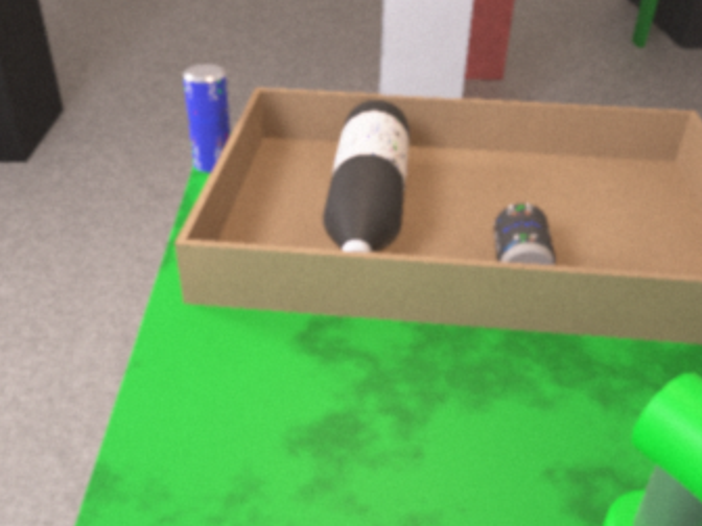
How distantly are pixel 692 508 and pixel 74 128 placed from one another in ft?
8.518

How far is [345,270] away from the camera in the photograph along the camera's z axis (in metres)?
0.724

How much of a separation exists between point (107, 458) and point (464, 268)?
1.187ft

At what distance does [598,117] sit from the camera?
3.350 feet

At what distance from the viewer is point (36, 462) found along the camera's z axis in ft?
4.714

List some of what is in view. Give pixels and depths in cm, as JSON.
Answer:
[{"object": "bottle", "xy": [368, 178], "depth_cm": 80.9}, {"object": "jar", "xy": [523, 236], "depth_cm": 77.2}, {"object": "can", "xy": [207, 113], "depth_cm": 94.6}]

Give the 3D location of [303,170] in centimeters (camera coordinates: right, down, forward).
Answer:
(-6.4, -12.6, 100.7)

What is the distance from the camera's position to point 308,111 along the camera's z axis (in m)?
1.056

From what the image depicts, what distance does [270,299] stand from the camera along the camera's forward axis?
755mm

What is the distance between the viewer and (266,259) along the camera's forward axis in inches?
28.60

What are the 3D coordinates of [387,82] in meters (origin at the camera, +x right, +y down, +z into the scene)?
(0.108, -0.541, 2.240)

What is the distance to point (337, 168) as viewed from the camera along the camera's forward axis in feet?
2.840

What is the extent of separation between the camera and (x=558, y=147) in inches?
41.37

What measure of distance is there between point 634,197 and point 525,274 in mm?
338
